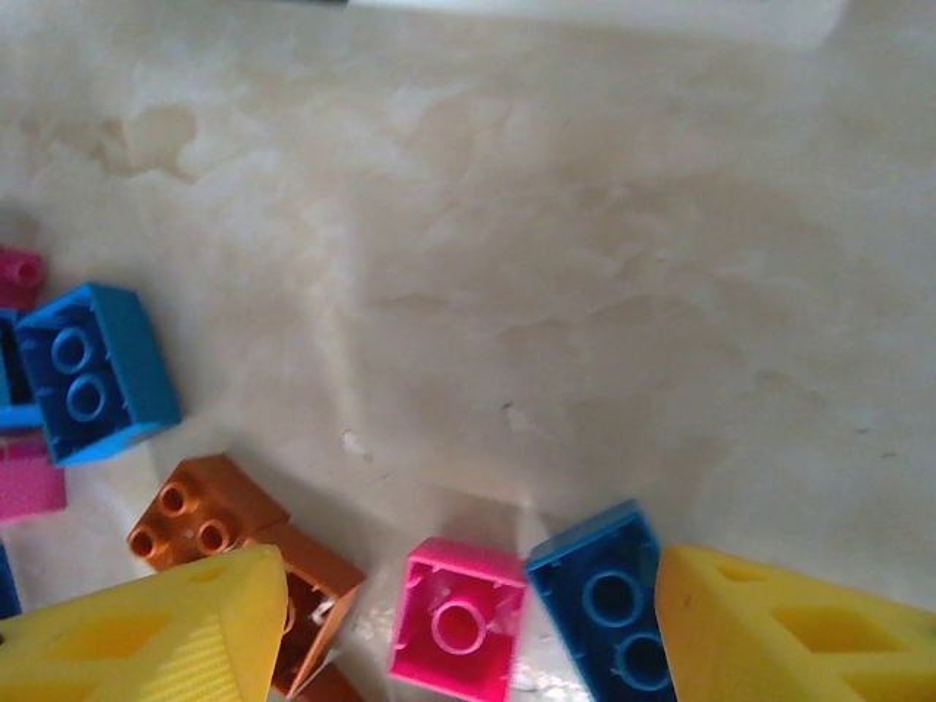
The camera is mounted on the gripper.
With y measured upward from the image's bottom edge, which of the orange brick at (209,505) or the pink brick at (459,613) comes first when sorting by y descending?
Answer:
The orange brick.
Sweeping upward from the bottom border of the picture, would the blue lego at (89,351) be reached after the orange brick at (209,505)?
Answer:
Yes.
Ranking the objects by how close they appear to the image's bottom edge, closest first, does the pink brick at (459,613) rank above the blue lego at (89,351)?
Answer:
Yes.
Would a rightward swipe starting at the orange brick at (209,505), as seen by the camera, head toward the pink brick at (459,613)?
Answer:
Yes.
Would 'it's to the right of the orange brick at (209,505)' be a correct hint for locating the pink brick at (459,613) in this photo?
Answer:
Yes.
